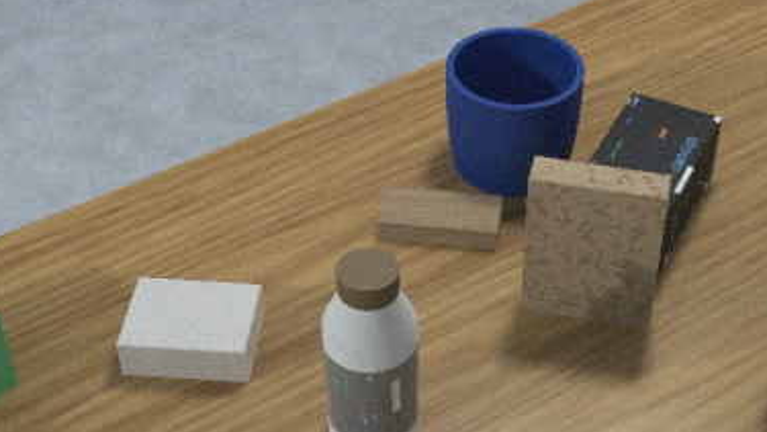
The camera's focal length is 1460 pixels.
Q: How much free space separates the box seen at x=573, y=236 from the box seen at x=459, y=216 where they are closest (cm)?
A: 3.4
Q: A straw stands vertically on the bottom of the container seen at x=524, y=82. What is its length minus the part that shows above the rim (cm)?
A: 6.8
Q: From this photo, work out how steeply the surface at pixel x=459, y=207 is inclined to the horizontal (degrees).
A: 0
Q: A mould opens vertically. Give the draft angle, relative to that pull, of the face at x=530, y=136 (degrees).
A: 2
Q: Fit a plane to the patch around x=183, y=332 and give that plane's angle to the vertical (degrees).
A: 90
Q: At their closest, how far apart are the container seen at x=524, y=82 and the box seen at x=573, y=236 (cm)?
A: 7.3
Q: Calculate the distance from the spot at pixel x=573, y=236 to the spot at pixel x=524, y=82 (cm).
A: 17.9
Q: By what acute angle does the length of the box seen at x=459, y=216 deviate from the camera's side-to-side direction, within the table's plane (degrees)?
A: 9
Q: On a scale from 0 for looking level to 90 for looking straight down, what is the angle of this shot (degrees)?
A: 41
